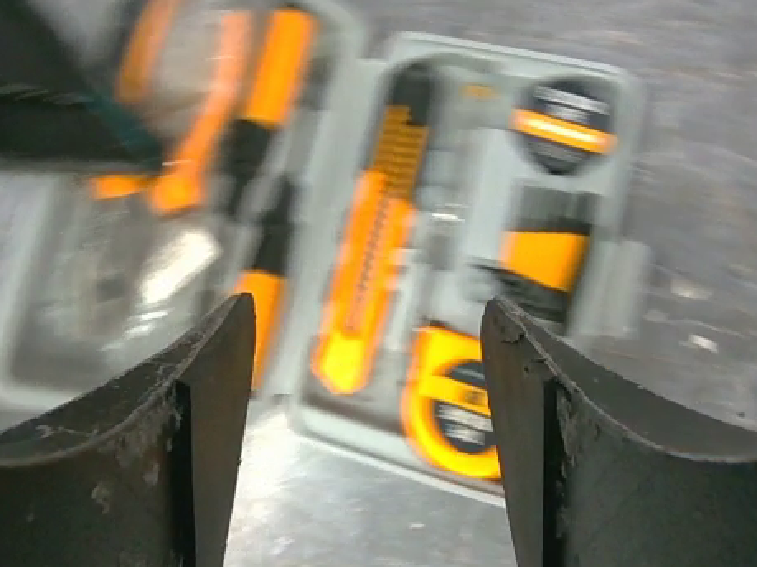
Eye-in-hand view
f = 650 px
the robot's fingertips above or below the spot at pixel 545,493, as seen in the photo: Above
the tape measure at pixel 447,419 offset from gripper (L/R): Right: 34 mm
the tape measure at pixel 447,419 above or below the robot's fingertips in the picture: Below
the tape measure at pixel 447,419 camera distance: 282 mm
